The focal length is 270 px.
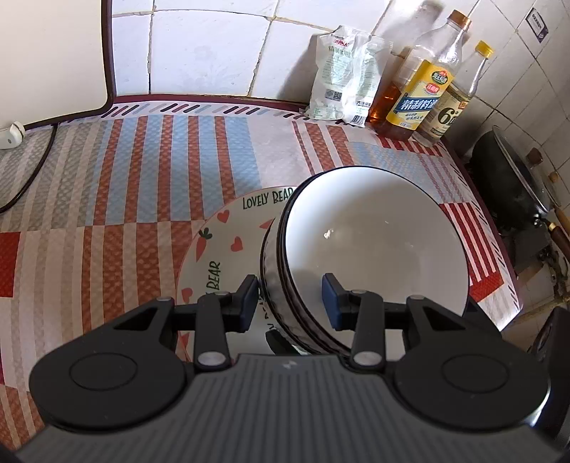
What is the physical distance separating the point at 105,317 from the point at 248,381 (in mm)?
191

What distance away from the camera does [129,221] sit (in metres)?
0.218

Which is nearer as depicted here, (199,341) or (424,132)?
(199,341)

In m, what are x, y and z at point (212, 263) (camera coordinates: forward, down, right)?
(0.192, 0.032, -0.057)

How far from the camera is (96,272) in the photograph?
0.611ft

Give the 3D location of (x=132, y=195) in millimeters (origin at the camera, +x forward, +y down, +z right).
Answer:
(232, -26, -154)

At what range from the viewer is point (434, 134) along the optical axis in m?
0.436

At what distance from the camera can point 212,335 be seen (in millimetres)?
71

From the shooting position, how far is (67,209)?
0.655 feet

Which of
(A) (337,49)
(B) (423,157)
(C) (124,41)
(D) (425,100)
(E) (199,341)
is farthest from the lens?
(B) (423,157)

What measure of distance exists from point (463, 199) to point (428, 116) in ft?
0.560

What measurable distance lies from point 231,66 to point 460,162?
49.9 centimetres

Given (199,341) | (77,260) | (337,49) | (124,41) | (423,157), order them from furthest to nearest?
(423,157), (337,49), (124,41), (77,260), (199,341)

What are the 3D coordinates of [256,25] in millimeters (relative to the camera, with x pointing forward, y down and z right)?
(269, -248, -39)

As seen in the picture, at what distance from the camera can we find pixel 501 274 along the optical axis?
1.181 feet

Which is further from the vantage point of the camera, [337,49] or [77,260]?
[337,49]

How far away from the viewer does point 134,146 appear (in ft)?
0.854

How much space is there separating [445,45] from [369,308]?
41.6 centimetres

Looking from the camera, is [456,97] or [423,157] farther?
[423,157]

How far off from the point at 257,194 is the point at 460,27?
38.5 cm

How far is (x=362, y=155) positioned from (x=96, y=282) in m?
0.366

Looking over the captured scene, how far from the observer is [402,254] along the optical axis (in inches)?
6.74

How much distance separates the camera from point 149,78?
291 mm
